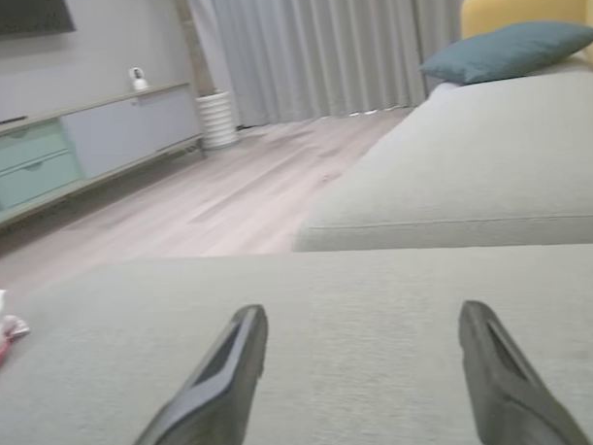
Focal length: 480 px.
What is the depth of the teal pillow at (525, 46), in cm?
154.2
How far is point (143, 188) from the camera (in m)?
2.749
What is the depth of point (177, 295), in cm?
45.3
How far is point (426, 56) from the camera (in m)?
3.532
